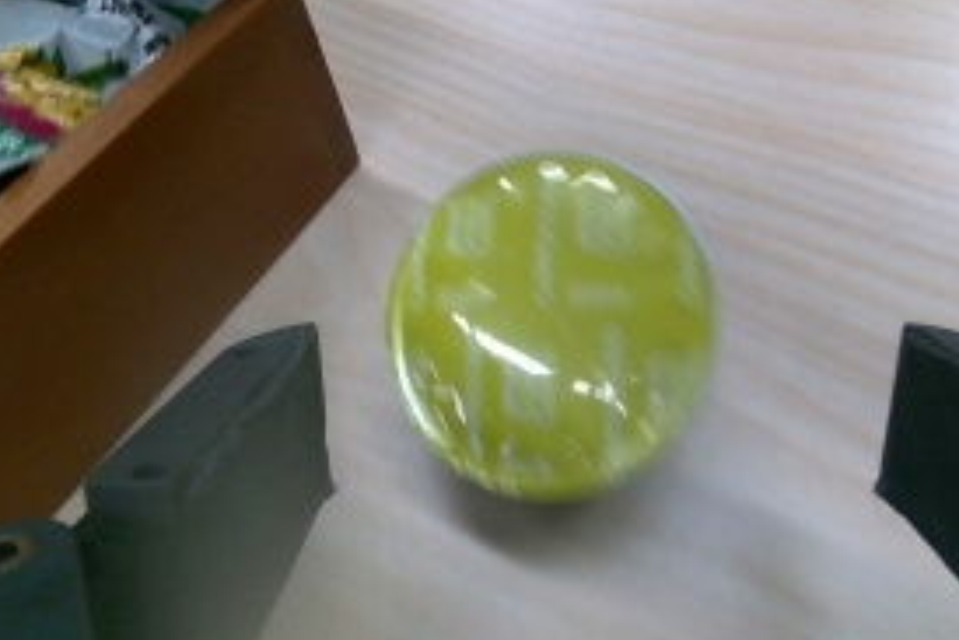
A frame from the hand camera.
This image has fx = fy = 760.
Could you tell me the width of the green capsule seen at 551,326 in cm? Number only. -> 5.1
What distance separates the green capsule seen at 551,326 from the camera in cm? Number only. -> 11.1
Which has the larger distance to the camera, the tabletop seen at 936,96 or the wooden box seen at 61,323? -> tabletop
